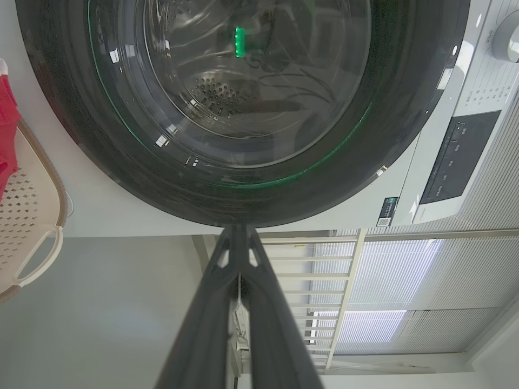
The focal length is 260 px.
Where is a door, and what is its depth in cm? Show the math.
Location: (406, 108)
Opposite edges: (59, 113), (431, 113)
Apparent size = 431 - 59 = 372 px
Actual size ~ 43.5 cm
Depth = focal length * actual size / apparent size = 260 * 43.5 / 372 = 30.4 cm
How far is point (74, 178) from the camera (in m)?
0.421
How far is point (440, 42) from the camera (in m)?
0.242
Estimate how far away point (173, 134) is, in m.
0.390
